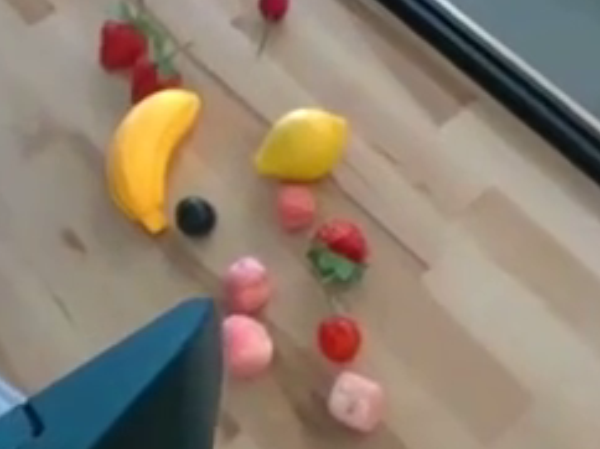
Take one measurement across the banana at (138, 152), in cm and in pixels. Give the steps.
Real size ≈ 3.9 cm
Edges: (109, 144), (173, 162)
Apparent size = √((173 − 109)² + (162 − 144)²) = 66 px
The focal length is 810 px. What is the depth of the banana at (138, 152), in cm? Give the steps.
Depth = focal length × real size ÷ apparent size = 810 × 3.9 ÷ 66 = 47.9 cm
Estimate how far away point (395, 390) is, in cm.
44.7
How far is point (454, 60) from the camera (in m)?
0.57
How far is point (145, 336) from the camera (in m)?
0.09
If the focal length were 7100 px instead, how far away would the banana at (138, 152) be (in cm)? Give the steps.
Depth = focal length × real size ÷ apparent size = 7100 × 3.9 ÷ 66 = 419.5 cm
